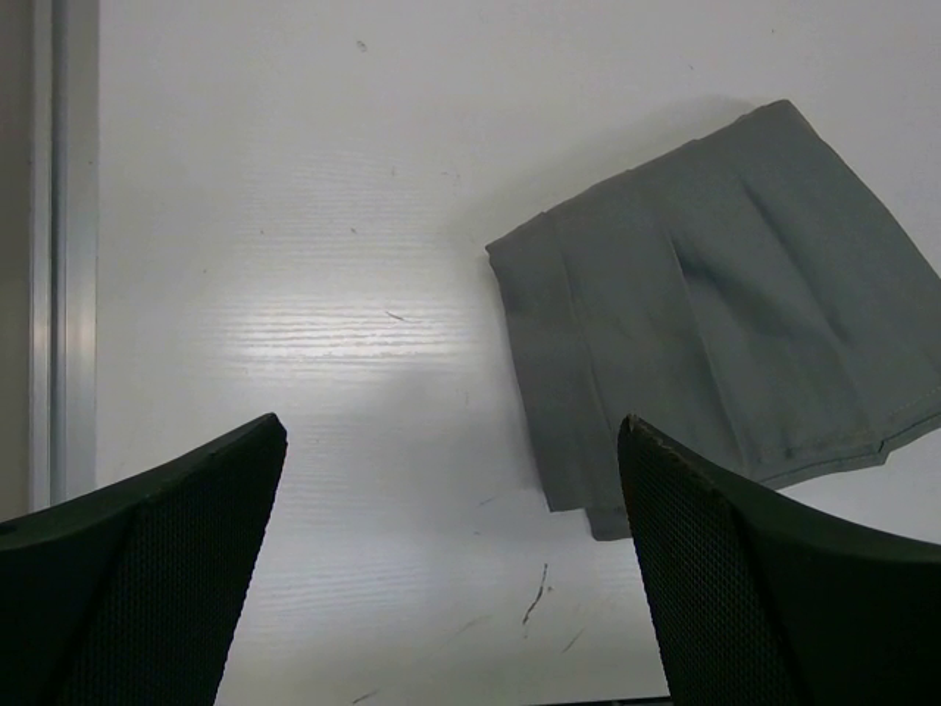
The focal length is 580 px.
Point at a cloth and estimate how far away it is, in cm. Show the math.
Pixel: (727, 293)
Edge pixels: (516, 372), (921, 256)
Span in the image = √((921 − 516)² + (372 − 256)²) = 421 px
Physical span ≈ 24.8 cm
Distance from the camera = focal length × physical span ÷ span in the image = 580 × 24.8 ÷ 421 = 34.2 cm
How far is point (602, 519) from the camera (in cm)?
36.2
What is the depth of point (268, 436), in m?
0.14
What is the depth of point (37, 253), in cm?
33.6
